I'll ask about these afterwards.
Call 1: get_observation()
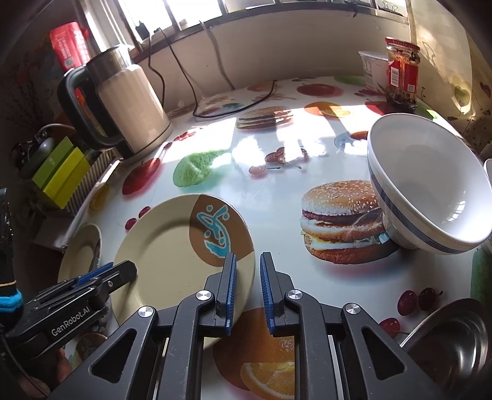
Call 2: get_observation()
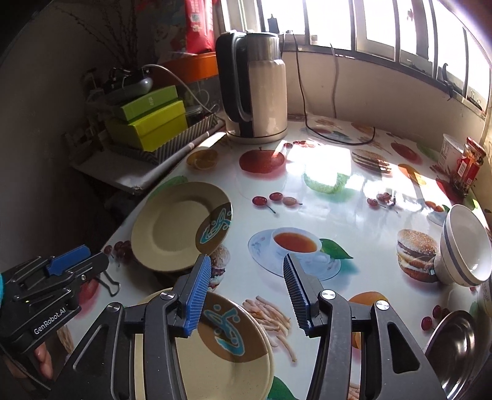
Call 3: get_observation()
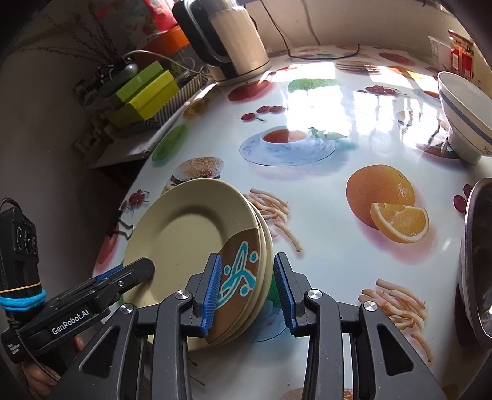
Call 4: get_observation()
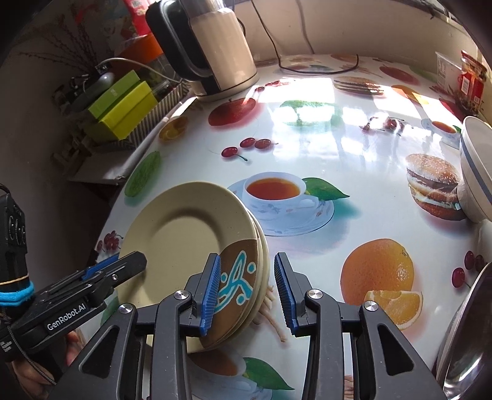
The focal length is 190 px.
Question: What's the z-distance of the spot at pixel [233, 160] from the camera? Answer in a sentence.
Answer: I'd estimate 0.21m.

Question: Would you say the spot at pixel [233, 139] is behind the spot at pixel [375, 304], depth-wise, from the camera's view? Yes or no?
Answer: yes

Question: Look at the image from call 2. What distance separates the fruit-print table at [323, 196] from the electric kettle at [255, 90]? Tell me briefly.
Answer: About 0.23m, straight-line.

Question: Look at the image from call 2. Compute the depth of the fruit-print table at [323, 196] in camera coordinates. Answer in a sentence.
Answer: Its depth is about 0.26m.

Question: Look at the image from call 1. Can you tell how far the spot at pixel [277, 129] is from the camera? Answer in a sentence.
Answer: I'd estimate 0.25m.

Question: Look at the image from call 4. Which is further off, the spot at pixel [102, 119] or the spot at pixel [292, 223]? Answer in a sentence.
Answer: The spot at pixel [102, 119] lies farther out.

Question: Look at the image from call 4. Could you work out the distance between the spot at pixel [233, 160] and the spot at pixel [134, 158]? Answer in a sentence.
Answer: My estimate is 0.26m.

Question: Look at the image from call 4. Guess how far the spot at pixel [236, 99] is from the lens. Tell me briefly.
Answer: Approximately 0.29m.

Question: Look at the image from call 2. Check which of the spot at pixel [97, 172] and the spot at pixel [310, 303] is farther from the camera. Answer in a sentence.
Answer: It's the spot at pixel [97, 172].

